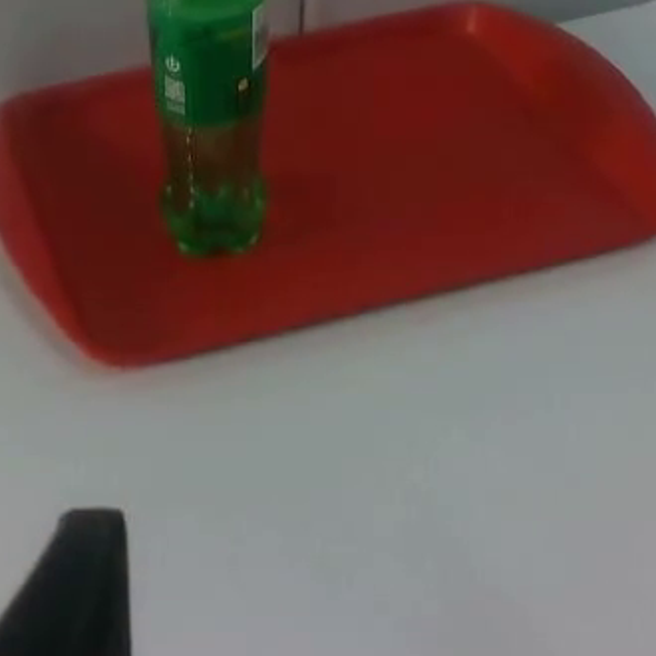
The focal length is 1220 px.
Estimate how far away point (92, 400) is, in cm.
60.2
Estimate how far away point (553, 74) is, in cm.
77.9
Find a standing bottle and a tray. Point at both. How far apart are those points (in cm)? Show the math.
Standing bottle: at (209, 56), depth ≈ 58.4 cm
Tray: at (450, 156), depth ≈ 73.6 cm
Difference across the image ≈ 15.5 cm
Depth difference = 73.6 - 58.4 = 15.2 cm
Distance = √(difference across the image² + depth difference²) = √(15.5² + 15.2²) = 21.7 cm
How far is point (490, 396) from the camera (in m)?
0.59
